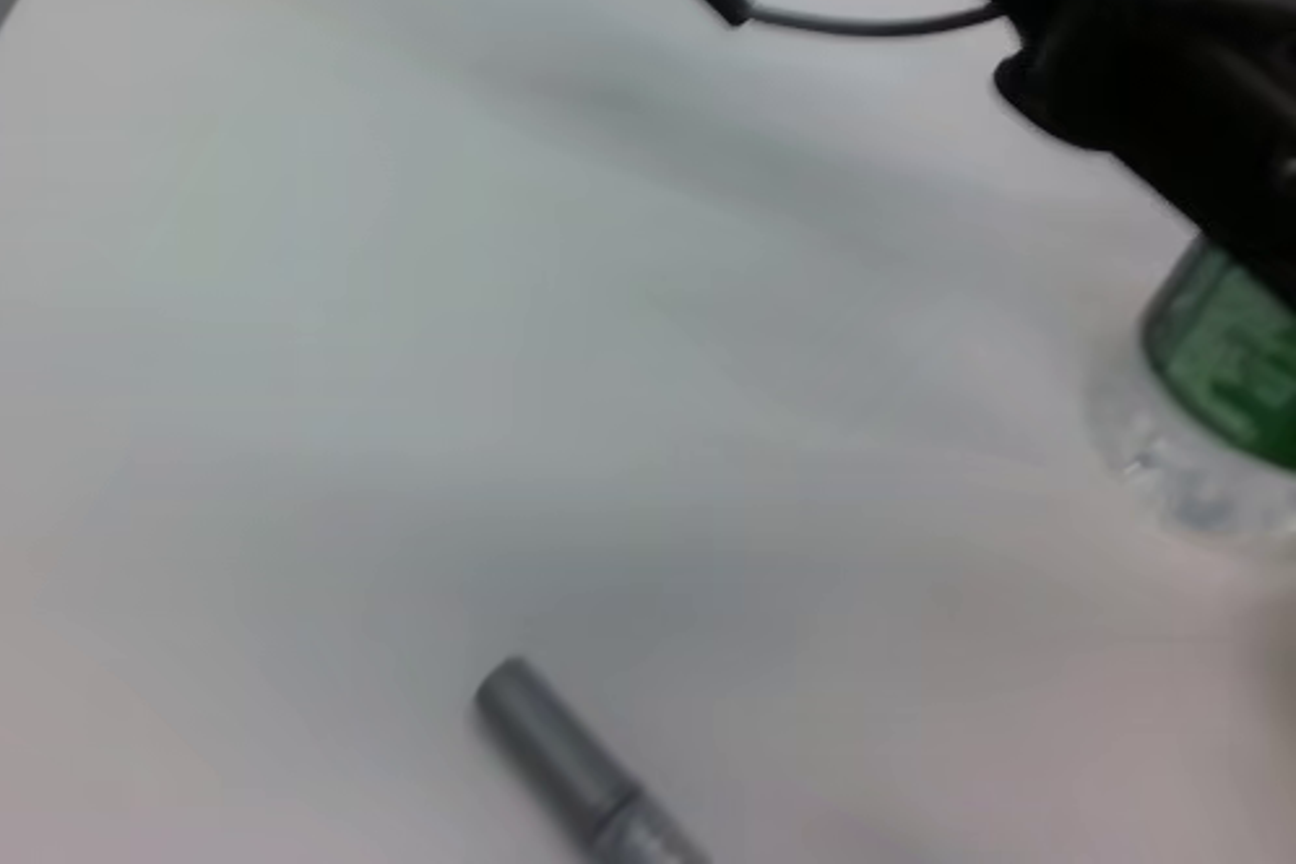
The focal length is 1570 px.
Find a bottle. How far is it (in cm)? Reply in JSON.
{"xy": [1195, 415], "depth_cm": 34.6}
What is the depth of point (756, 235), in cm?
41.1
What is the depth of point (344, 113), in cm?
41.5
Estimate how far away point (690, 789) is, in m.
0.290
